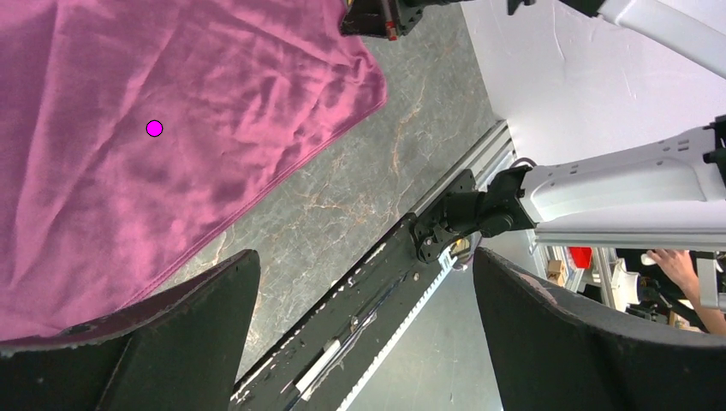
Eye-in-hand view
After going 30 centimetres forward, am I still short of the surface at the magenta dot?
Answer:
No.
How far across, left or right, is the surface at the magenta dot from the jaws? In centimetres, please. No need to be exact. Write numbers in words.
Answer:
Eighteen centimetres left.
